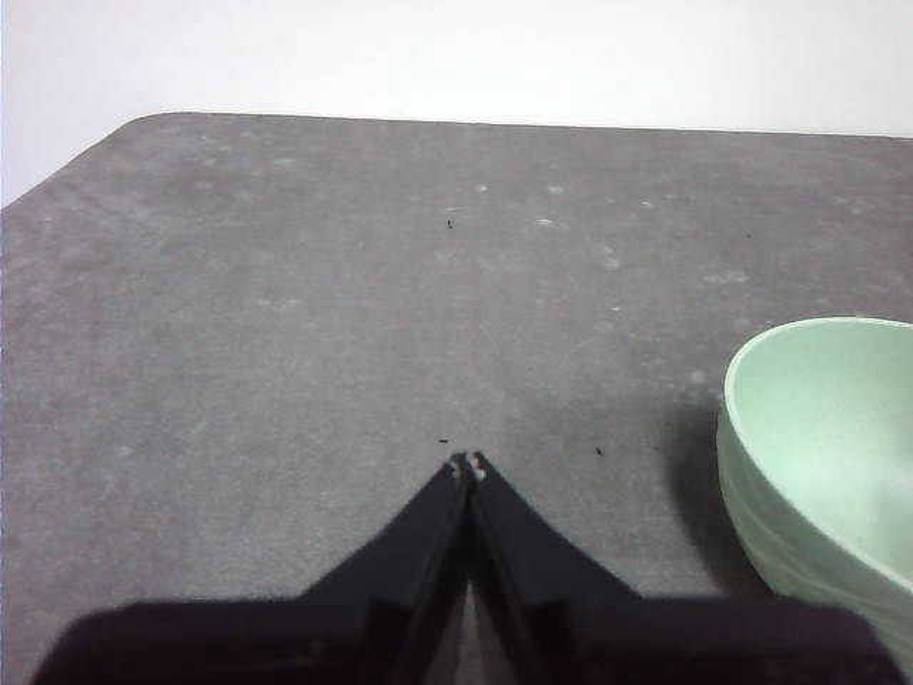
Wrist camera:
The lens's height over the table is 8 inches.
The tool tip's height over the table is 5 inches.
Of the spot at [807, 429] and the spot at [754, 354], the spot at [754, 354] is higher.
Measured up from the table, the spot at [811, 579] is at 2 inches.
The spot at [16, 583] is 0 inches above the table.
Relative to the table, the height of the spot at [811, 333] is 3 inches.
